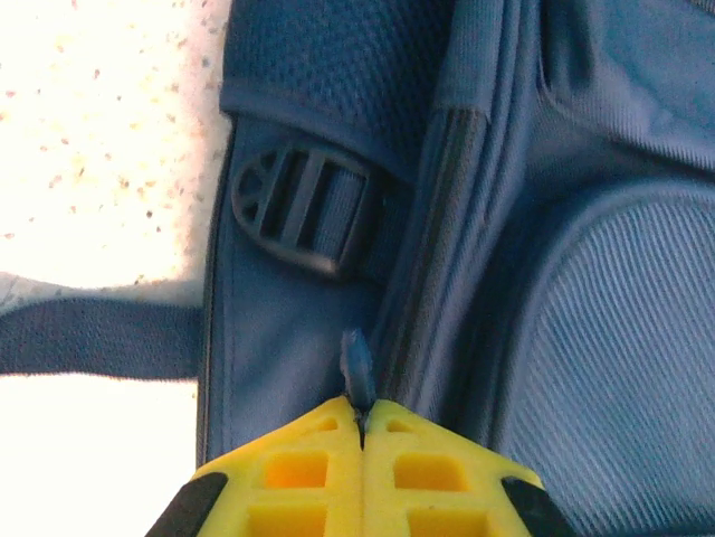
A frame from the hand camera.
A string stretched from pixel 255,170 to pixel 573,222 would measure eleven centimetres.
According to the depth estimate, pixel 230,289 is fourteen centimetres from the camera.
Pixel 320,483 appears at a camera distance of seven centimetres.
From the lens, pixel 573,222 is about fifteen centimetres away.
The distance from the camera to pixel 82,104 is twelve centimetres.
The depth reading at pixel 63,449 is thirteen centimetres.
